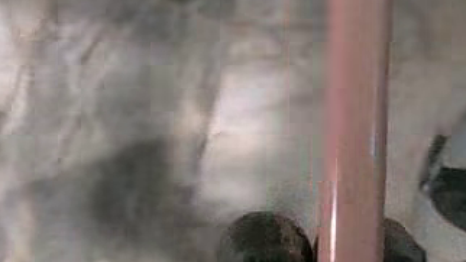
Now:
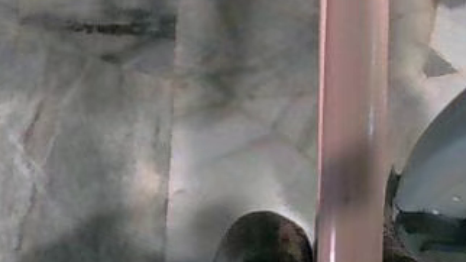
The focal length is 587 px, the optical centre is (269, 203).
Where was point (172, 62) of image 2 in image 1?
[233, 10]
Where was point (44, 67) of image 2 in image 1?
out of view
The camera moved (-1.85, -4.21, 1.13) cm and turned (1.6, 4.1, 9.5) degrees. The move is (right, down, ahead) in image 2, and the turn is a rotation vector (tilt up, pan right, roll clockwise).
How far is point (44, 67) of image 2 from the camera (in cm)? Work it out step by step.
Same point in image 1: out of view, so can't triangulate
Depth ≈ 91.0 cm
